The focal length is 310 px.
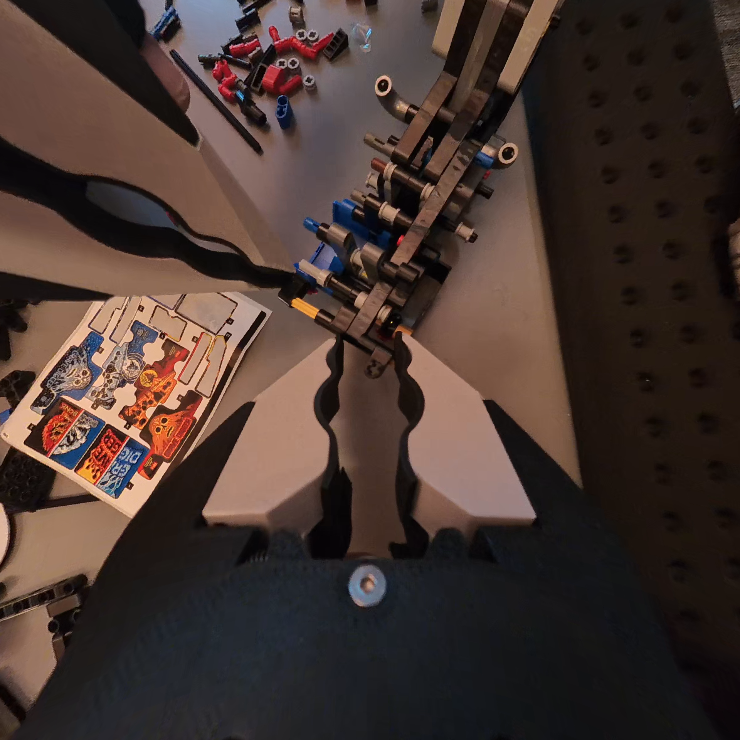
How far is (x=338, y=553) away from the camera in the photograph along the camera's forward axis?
17.3 centimetres

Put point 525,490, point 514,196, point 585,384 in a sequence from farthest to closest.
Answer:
point 514,196 > point 585,384 > point 525,490

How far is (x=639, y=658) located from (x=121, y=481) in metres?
0.232

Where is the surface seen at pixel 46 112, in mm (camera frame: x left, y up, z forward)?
(70, 56, 68)

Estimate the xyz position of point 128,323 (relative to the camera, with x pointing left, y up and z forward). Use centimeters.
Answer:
(15.2, 2.9, 19.5)

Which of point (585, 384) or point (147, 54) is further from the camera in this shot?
point (585, 384)

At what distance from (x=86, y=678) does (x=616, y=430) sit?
0.194 m

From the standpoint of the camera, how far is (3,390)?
190 millimetres

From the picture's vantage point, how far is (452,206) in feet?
0.468

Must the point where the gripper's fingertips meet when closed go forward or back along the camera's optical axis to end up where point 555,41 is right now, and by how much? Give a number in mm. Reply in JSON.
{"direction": "forward", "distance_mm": 19}

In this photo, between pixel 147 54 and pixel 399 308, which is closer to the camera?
pixel 147 54

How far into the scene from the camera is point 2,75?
0.202 feet

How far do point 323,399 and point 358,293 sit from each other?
62mm

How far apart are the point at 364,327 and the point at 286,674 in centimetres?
11.5

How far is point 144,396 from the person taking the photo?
19.0cm

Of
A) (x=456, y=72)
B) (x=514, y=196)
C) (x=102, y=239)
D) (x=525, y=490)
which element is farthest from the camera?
(x=514, y=196)

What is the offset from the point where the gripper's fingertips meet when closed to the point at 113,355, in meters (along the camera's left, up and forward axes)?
(0.160, -0.006, 0.042)

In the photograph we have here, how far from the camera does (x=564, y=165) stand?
0.552 ft

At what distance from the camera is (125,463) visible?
18.4 cm

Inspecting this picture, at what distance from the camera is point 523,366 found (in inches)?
6.92

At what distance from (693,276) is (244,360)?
0.793ft

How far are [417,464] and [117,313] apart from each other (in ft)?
0.714

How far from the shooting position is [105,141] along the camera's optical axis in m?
0.075

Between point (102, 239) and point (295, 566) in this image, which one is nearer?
point (295, 566)

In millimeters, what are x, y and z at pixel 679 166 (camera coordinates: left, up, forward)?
(-157, 103, 158)

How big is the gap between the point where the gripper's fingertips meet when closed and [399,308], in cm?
2.2

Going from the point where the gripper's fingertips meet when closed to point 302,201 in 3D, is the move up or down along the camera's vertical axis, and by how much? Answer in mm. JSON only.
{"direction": "up", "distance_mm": 90}
